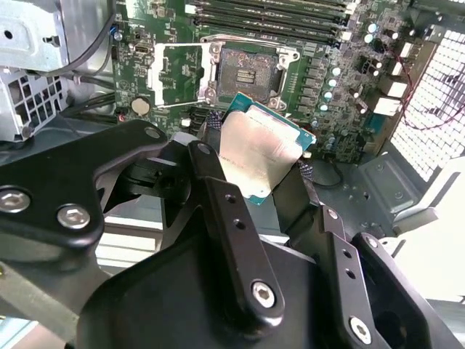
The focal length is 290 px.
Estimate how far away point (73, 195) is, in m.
0.066
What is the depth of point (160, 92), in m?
0.278
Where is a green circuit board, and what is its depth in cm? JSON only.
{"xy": [310, 28], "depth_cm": 27.9}
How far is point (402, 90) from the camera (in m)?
0.286
